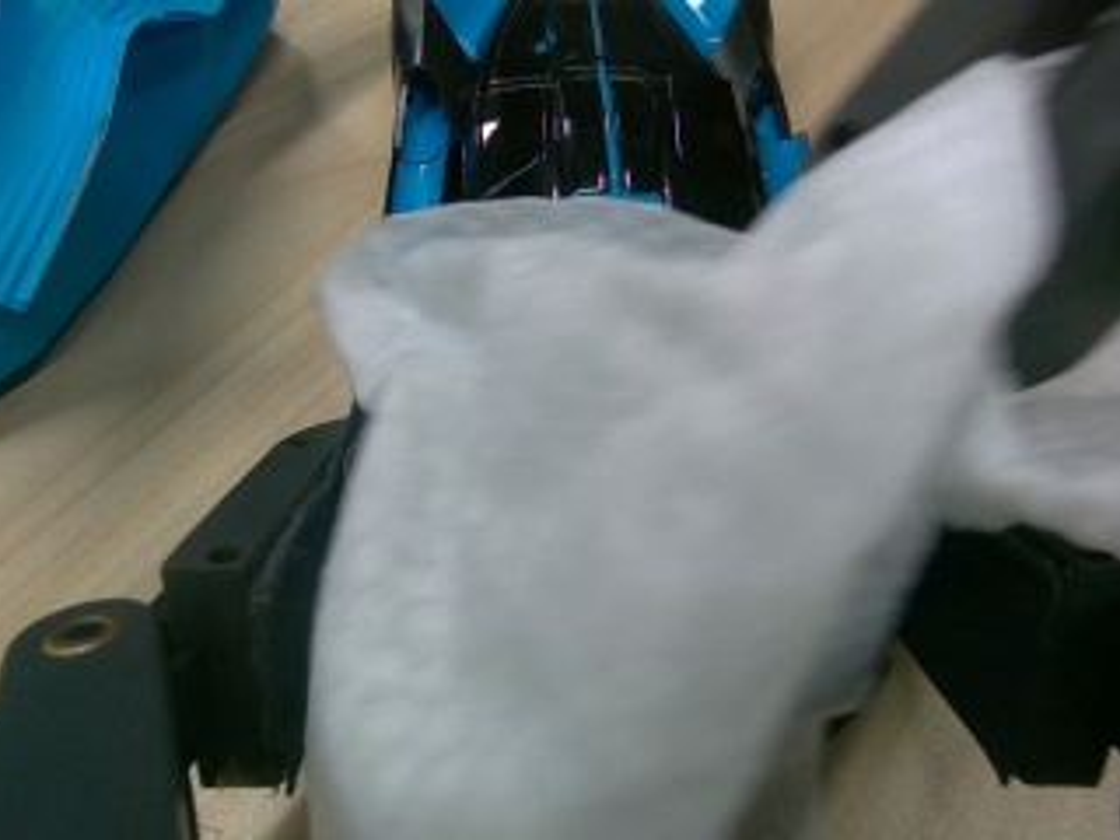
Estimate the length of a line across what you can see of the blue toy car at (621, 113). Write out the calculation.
Physical span ≈ 6.0 cm
Edges: (400, 113), (785, 113)
Span in the image = 785 − 400 = 385 px
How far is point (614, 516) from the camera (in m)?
0.065
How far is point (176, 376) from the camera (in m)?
0.120
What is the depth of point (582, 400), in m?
0.069
